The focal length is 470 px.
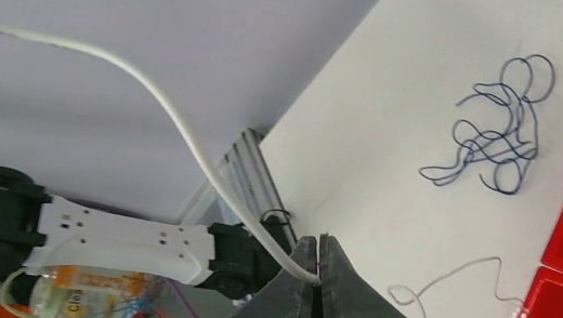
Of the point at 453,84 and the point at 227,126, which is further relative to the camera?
the point at 227,126

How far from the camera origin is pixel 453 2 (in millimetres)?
608

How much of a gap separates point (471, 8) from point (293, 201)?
367mm

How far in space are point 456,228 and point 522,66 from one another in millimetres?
193

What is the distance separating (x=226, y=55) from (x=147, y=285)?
1.715ft

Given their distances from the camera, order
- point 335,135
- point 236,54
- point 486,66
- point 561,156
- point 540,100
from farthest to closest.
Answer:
point 236,54, point 335,135, point 486,66, point 540,100, point 561,156

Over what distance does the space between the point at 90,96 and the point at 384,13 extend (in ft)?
1.55

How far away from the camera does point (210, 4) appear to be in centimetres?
72.2

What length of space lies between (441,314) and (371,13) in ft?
1.53

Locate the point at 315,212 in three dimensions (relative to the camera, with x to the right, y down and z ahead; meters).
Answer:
(0.051, 0.079, 0.678)

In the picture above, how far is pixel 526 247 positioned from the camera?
431 millimetres

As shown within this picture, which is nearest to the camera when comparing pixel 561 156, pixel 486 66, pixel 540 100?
pixel 561 156

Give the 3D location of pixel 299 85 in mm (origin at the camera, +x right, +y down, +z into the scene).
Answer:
(35, -132, 864)

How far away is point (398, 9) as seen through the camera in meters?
0.68

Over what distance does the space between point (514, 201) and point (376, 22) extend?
1.214 ft

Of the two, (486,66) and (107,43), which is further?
(107,43)

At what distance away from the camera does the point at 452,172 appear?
524mm

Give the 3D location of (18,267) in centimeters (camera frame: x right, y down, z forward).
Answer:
(-25.5, 10.7, 47.3)

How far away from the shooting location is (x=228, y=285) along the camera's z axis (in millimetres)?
621

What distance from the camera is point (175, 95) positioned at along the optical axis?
807 millimetres

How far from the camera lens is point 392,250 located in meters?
0.55

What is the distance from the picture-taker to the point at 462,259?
47.8cm
